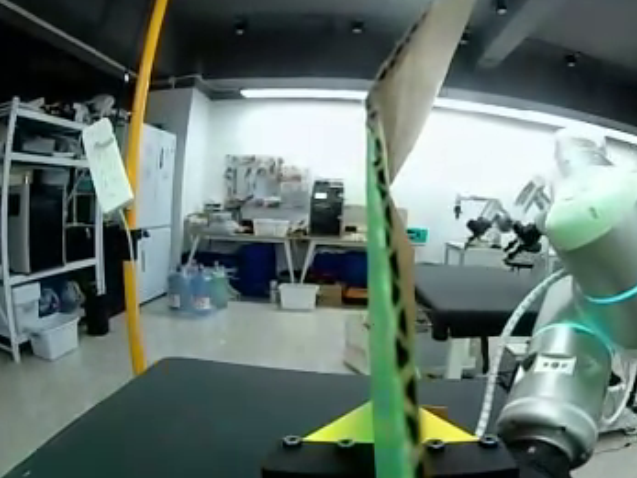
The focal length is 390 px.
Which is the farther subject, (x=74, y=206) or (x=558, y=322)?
(x=74, y=206)

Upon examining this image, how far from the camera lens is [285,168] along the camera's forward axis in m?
4.92

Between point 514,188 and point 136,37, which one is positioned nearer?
point 136,37

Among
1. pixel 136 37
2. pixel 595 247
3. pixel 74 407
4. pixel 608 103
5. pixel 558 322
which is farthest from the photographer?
pixel 608 103

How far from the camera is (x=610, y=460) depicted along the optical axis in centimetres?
119.7

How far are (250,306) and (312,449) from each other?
416.6 centimetres

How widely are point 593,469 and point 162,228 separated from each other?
450.4 cm

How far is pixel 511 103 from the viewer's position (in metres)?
4.27

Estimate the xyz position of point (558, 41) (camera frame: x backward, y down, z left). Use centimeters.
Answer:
(-354.5, -245.6, -272.4)

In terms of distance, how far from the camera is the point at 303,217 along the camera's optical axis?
15.891 feet

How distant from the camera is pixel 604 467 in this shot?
115.8 centimetres

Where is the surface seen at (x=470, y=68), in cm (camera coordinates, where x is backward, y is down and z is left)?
(-425.6, -217.0, -181.0)

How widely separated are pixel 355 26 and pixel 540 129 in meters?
2.79

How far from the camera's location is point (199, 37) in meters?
4.66

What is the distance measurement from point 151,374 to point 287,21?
15.131 feet

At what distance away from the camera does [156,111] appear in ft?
15.17

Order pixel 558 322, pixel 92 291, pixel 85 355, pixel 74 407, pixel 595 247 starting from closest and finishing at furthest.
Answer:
pixel 595 247 < pixel 558 322 < pixel 74 407 < pixel 85 355 < pixel 92 291

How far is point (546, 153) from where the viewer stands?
14.571 feet

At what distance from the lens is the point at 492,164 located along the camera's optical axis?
178.26 inches

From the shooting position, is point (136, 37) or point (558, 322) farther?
point (136, 37)

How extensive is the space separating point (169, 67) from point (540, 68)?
476.4cm

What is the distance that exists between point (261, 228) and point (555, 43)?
421.2 centimetres

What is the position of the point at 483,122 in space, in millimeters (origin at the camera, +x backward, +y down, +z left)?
(-4565, -1561, -2091)
